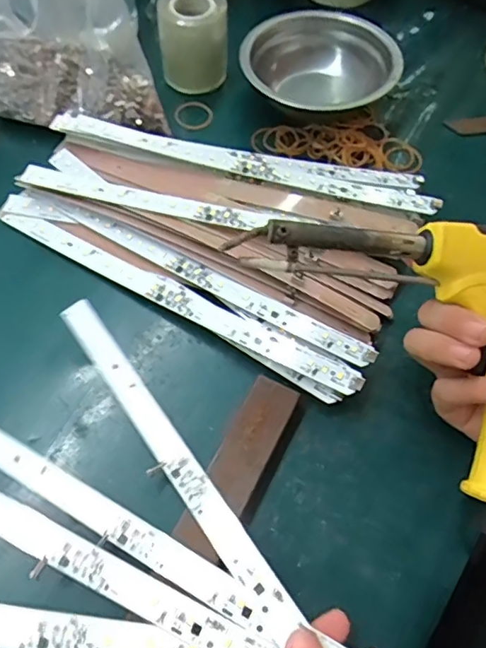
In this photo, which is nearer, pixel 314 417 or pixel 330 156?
pixel 314 417

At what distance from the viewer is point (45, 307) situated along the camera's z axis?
1.210 feet

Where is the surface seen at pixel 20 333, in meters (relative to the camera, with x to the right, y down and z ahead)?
(-0.154, 0.007, 0.359)

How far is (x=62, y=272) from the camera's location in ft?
1.247

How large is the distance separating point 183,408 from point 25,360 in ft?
0.370

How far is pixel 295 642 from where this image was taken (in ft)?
0.799

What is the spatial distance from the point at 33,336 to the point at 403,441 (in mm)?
253

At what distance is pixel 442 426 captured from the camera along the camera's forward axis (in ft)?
1.098

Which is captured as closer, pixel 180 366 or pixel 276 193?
pixel 180 366

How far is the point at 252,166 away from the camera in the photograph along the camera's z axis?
416 millimetres

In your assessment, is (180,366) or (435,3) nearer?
(180,366)

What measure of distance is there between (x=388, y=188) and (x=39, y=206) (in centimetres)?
27.1

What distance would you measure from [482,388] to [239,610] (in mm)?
169

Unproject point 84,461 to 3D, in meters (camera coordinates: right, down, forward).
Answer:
(-0.098, 0.085, 0.322)

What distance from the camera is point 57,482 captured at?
0.307m

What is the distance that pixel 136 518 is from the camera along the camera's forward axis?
0.957 feet

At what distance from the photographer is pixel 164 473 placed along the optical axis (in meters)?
0.305

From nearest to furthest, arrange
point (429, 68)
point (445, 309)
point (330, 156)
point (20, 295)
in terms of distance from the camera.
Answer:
point (445, 309) < point (20, 295) < point (330, 156) < point (429, 68)

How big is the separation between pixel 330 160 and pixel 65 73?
0.237m

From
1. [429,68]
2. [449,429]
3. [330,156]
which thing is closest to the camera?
[449,429]

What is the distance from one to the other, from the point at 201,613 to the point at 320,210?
11.01 inches

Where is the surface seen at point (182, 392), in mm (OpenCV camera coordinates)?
(-39, 45, 344)
